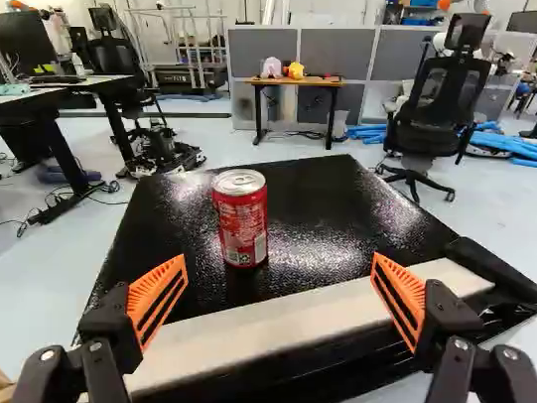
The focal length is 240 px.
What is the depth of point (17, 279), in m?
1.220
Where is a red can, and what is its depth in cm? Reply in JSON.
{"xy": [240, 221], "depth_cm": 24.9}
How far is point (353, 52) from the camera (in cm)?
270.9
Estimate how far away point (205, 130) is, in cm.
335.6
